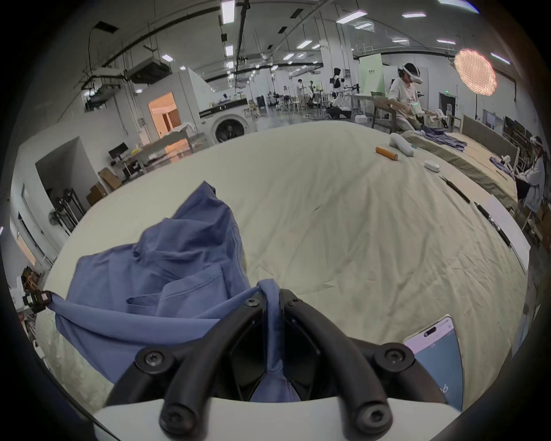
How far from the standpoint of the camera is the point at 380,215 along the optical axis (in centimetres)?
21.8

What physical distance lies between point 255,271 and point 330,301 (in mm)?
93

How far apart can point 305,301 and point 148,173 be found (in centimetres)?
110.1

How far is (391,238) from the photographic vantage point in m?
0.184

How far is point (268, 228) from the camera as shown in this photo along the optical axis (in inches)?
9.50

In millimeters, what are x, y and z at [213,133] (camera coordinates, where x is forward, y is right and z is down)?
(1665, -735, -1039)

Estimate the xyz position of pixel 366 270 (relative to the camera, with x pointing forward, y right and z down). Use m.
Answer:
(0.162, 0.103, 0.056)

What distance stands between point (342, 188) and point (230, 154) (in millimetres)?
460

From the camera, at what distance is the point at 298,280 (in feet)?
0.566

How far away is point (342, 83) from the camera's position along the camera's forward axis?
3.083m

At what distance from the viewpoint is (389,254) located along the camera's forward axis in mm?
168

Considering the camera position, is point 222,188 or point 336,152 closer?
point 222,188

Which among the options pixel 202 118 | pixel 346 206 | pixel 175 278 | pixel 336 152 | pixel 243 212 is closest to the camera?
pixel 175 278

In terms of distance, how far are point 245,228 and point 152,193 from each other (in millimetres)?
467

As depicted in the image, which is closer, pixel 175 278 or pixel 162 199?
pixel 175 278

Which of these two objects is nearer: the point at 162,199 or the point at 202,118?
the point at 162,199

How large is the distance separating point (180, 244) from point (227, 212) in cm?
8.5

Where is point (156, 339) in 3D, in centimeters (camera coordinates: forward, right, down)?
(9.0, -10.2, 10.2)

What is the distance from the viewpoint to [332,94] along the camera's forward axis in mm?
3611

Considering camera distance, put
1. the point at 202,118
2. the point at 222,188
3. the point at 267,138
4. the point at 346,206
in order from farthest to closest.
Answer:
the point at 202,118 → the point at 267,138 → the point at 222,188 → the point at 346,206

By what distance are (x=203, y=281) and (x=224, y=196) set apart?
23.6cm

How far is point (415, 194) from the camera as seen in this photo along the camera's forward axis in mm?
236

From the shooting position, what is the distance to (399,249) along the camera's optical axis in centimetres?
16.9
